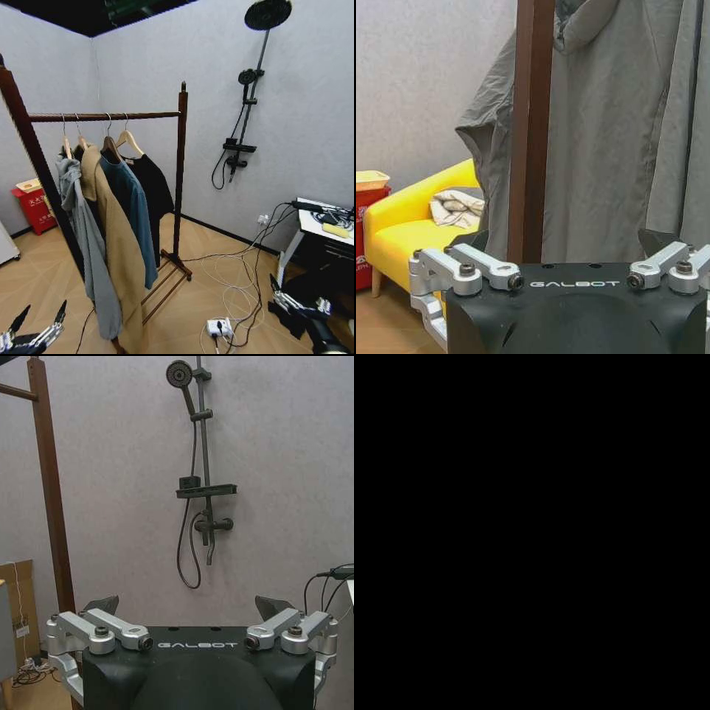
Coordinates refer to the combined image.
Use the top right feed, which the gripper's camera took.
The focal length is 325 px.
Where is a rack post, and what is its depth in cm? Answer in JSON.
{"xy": [533, 108], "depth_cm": 43.5}
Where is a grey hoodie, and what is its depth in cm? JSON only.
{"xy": [628, 124], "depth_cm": 43.4}
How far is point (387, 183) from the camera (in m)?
1.98
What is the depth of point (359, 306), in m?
1.69
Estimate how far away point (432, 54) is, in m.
2.13
